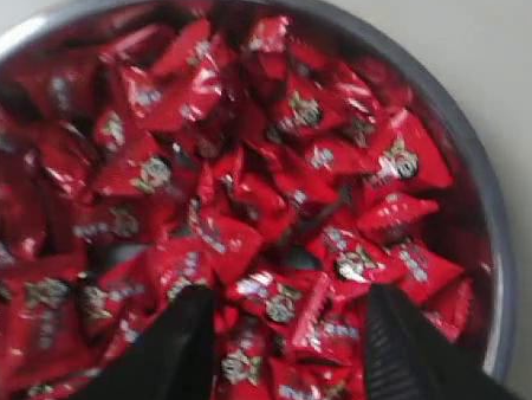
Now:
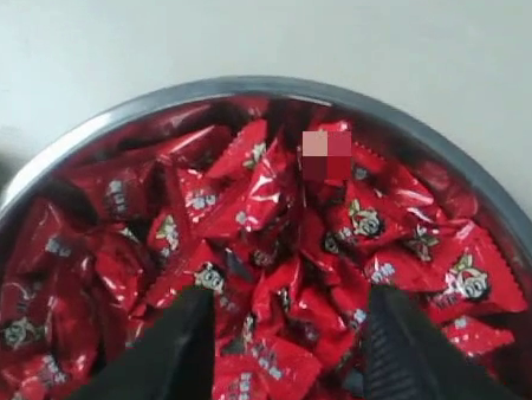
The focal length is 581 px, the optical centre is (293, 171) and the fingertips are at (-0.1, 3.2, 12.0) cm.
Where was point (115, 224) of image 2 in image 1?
[59, 120]
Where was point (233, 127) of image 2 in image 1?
[175, 25]
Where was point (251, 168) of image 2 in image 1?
[194, 65]
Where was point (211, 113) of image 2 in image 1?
[152, 12]
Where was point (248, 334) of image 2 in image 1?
[193, 215]
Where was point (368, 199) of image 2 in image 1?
[308, 92]
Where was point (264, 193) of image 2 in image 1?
[208, 89]
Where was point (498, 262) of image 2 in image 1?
[428, 145]
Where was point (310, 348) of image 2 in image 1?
[252, 225]
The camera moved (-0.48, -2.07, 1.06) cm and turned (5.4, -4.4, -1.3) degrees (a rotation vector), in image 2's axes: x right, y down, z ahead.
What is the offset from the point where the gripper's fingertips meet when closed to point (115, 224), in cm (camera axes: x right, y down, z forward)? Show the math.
Same point in image 1: (59, 120)
Lens distortion: small
Without the rotation = (59, 120) rotated by (-5.4, 4.4, 1.3) degrees = (111, 171)
Parallax in y = 171 − 224 = -53 px
Pixels from centre = 171 − 171 = 0 px
Depth = (focal length × move down − pixels from centre × move ahead) / parallax = (581 × (-2.07) − 0 × 1.06) / (-53) = (-1202.67 − 0) / (-53) = -1202.67 / (-53) = 22.7 cm
Right of the camera = (x − centre x) × depth / focal length = (115 − 293) × 22.7 / 581 = -7.0 cm
Down from the camera = (y − centre y) × depth / focal length = (224 − 171) × 22.7 / 581 = 2.1 cm
Offset = (right, down, depth) − fingertips = (-7.0, 2.1, 22.7) − (-0.1, 3.2, 12.0) = (-6.9, -1.1, 10.7) cm
Between the fingers? no
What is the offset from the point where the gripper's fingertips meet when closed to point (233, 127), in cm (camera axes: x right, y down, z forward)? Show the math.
Same point in image 1: (175, 25)
Lens distortion: small
Without the rotation = (175, 25) rotated by (-5.4, 4.4, 1.3) degrees = (225, 81)
Parallax in y = 81 − 127 = -46 px
Pixels from centre = 81 − 171 = -90 px
Depth = (focal length × move down − pixels from centre × move ahead) / parallax = (581 × (-2.07) − (-90) × 1.06) / (-46) = (-1202.67 − (-95.4)) / (-46) = -1107.27 / (-46) = 24.1 cm
Right of the camera = (x − centre x) × depth / focal length = (233 − 293) × 24.1 / 581 = -2.5 cm
Down from the camera = (y − centre y) × depth / focal length = (127 − 171) × 24.1 / 581 = -1.8 cm
Offset = (right, down, depth) − fingertips = (-2.5, -1.8, 24.1) − (-0.1, 3.2, 12.0) = (-2.4, -5.0, 12.1) cm
Between the fingers? no
